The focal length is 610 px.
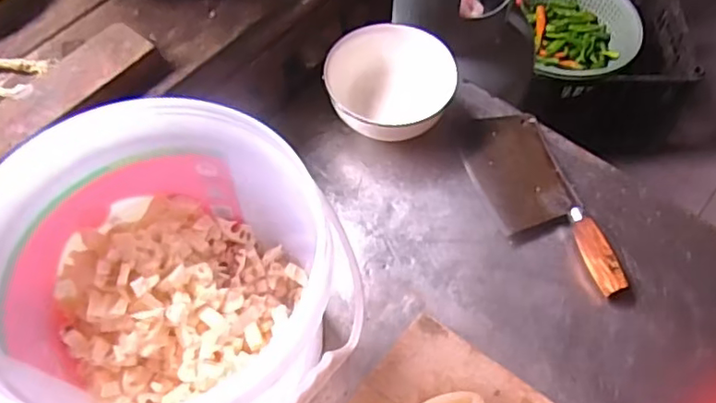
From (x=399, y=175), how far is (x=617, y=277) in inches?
10.37

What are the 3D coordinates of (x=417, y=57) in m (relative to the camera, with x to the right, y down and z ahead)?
(0.070, -0.166, 0.709)

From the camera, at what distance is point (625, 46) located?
133.1cm

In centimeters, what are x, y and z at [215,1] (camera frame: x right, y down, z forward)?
(-14.8, -21.0, 66.4)

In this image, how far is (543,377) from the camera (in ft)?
1.87

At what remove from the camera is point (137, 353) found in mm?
511

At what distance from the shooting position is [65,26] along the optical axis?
0.67 metres

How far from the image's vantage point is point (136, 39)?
2.009ft

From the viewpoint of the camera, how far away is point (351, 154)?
722 millimetres

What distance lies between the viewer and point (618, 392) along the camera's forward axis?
56.3 cm

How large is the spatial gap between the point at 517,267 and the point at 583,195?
0.394 feet

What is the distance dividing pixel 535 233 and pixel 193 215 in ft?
1.18

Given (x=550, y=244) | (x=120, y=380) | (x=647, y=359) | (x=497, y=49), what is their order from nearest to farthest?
(x=120, y=380) → (x=647, y=359) → (x=550, y=244) → (x=497, y=49)

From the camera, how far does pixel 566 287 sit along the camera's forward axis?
0.63 m

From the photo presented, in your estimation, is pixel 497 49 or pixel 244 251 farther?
pixel 497 49

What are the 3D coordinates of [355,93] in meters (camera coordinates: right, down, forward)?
(-0.002, -0.127, 0.724)

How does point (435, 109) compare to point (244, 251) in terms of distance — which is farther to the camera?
point (435, 109)

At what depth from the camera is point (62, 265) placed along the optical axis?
20.60 inches

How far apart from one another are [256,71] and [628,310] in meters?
0.47

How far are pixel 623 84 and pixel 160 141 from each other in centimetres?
110.6

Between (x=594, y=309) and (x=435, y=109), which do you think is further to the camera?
(x=435, y=109)

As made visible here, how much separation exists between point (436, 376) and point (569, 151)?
325 millimetres

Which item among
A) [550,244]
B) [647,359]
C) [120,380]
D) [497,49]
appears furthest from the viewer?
[497,49]
